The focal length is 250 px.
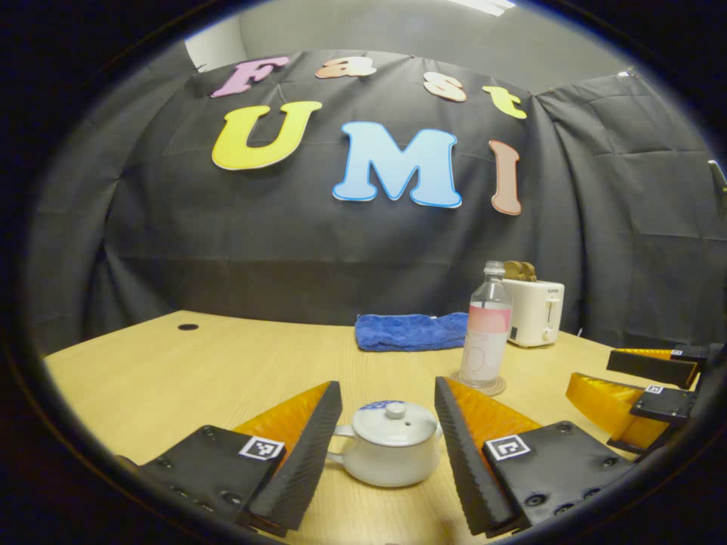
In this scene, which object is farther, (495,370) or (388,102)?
(388,102)

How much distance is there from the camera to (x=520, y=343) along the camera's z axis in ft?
1.476

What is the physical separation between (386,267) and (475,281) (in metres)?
0.290

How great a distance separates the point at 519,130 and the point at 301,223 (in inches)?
40.31

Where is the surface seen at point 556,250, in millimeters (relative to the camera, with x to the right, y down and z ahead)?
(754, -109, 730)

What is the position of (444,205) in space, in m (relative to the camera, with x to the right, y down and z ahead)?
(0.242, -0.234, 0.683)

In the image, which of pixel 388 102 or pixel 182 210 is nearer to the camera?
pixel 182 210

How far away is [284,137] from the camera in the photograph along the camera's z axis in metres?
0.632

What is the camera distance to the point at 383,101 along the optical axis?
2.236 ft

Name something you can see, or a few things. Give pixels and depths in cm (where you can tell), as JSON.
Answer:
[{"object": "small white teapot", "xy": [388, 452], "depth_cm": 11.3}, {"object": "clear water bottle", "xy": [486, 328]}, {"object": "round coaster", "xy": [481, 384], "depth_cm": 28.5}]

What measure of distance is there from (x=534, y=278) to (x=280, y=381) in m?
0.630

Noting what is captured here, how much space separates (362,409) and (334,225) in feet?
1.880

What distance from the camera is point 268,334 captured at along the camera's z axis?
1.709 feet

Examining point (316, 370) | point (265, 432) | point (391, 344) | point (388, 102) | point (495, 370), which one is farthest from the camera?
point (388, 102)

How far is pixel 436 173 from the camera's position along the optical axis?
2.240 feet

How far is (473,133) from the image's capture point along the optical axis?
704 mm

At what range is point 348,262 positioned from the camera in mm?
658

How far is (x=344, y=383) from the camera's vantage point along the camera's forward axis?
12.45 inches
